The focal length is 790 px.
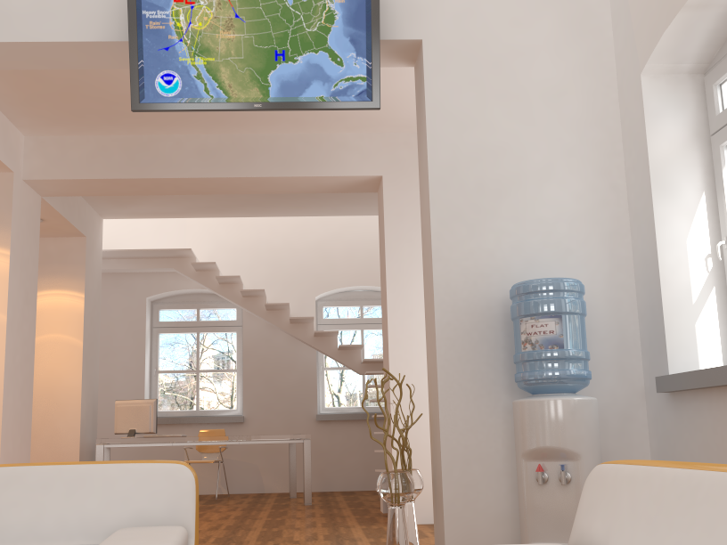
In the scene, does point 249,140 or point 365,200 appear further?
point 365,200

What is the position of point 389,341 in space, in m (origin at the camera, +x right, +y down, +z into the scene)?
(0.22, 0.59, 6.74)

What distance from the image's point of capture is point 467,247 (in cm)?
441

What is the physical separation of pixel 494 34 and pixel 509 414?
2.19 meters

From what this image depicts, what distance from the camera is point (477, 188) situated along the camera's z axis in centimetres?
448

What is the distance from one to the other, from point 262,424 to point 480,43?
692 centimetres

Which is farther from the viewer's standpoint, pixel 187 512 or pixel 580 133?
pixel 580 133

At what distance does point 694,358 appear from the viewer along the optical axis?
4.05 meters

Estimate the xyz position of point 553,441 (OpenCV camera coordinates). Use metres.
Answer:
(0.90, 0.80, 3.78)

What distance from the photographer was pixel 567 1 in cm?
475

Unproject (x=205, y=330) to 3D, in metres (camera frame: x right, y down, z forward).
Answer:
(-2.20, 0.81, 10.90)

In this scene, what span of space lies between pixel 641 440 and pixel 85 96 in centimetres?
470

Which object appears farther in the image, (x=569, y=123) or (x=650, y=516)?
(x=569, y=123)

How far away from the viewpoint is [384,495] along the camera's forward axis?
13.5 feet

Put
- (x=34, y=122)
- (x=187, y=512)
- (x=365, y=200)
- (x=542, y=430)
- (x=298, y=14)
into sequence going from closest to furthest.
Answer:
1. (x=187, y=512)
2. (x=542, y=430)
3. (x=298, y=14)
4. (x=34, y=122)
5. (x=365, y=200)

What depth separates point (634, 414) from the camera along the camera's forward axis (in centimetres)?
429

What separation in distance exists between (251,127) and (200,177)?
0.62 meters

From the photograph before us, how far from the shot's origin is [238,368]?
10.8 m

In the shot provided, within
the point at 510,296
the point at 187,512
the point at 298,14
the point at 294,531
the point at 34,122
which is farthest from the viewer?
the point at 34,122

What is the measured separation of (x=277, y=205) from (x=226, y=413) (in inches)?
126

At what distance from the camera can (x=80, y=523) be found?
113 inches

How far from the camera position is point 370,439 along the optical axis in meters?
10.4

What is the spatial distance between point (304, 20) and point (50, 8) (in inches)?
58.3
